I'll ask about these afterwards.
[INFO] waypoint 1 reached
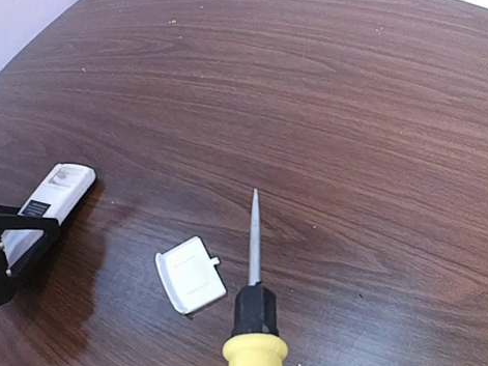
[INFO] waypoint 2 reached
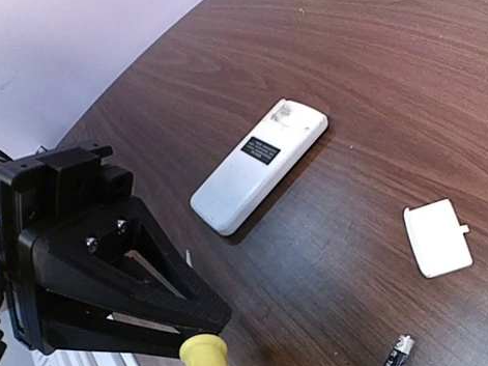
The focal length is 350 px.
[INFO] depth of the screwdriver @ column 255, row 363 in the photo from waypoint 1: 3 inches
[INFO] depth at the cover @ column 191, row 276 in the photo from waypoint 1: 9 inches
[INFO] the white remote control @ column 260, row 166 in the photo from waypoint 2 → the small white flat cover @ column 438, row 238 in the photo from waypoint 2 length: 6 inches
